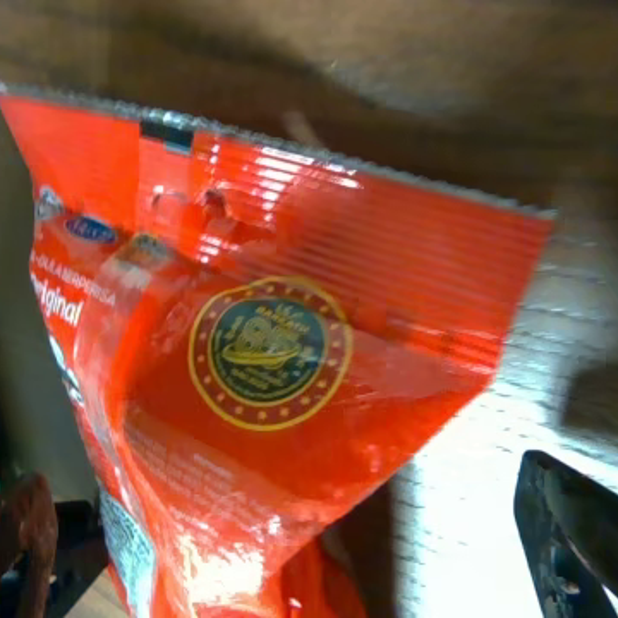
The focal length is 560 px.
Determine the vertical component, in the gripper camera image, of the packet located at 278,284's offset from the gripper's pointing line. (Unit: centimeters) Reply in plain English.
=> In the eye-in-hand camera, the up/down gap between the gripper's aim and the packet located at 278,284 is 3.2cm up.
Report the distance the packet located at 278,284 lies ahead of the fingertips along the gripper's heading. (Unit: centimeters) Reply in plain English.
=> Measured along the approach axis, the fingertips are short of the packet located at 278,284 by 2.5cm.
